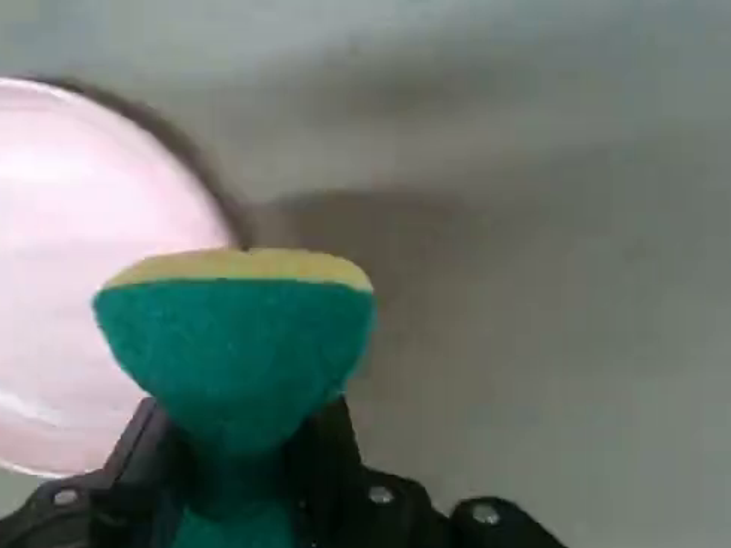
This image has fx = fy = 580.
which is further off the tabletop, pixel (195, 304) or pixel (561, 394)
Pixel (195, 304)

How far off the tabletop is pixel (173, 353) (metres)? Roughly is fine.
Roughly 0.14 m

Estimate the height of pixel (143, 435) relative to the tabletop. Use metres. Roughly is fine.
Roughly 0.15 m

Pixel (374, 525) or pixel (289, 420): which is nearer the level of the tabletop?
Pixel (289, 420)

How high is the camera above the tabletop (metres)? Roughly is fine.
Roughly 0.24 m

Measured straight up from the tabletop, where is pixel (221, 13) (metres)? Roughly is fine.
Roughly 0.00 m

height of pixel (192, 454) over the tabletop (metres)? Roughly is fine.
Roughly 0.14 m

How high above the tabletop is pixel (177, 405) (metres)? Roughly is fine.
Roughly 0.14 m

